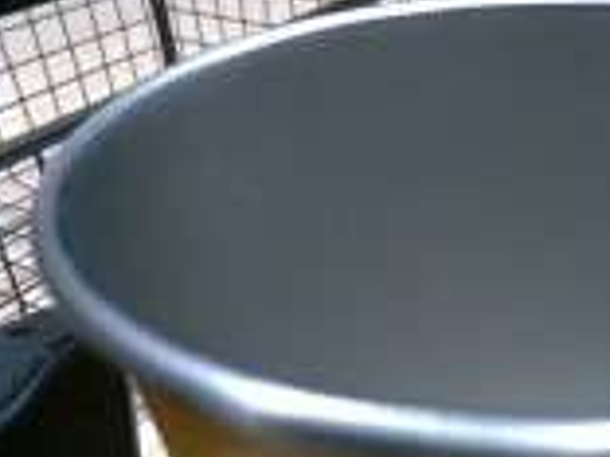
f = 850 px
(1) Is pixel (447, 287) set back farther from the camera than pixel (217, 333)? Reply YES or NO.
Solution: YES
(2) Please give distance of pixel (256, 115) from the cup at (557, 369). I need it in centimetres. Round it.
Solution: approx. 6 centimetres
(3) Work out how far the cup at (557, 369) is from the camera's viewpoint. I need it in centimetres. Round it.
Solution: approx. 12 centimetres
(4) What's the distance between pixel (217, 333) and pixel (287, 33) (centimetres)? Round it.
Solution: approx. 4 centimetres
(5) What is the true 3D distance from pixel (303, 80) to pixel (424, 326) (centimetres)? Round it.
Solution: approx. 4 centimetres
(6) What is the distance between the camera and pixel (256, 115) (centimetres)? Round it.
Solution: approx. 10 centimetres
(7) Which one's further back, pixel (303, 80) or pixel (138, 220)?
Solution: pixel (303, 80)
